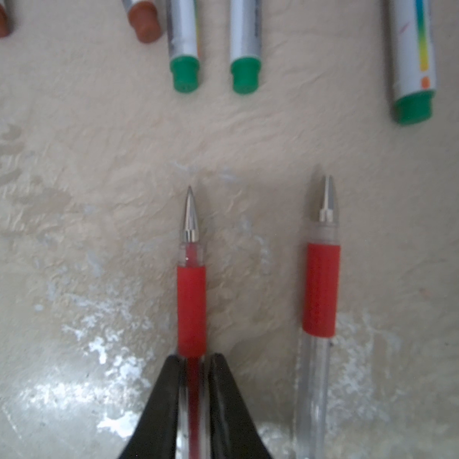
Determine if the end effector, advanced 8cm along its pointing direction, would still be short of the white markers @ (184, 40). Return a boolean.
False
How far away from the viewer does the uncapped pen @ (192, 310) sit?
9cm
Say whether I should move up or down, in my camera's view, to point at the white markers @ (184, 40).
Up
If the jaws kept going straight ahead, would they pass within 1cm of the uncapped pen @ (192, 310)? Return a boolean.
False
